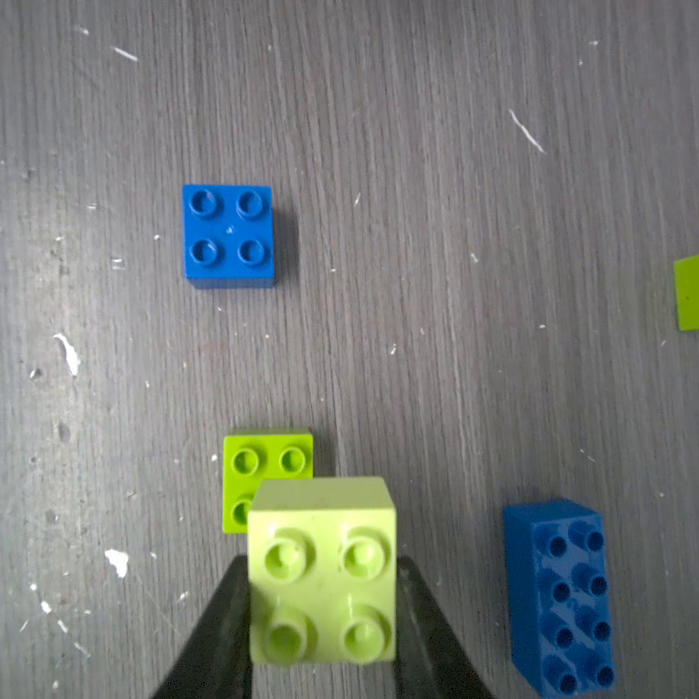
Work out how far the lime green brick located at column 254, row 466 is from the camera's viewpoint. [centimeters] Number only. 14
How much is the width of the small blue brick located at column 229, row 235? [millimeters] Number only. 31
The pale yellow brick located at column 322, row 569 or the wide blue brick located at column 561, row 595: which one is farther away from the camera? wide blue brick
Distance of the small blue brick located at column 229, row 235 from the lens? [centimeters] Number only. 14
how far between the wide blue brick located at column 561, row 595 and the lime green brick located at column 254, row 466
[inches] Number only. 5
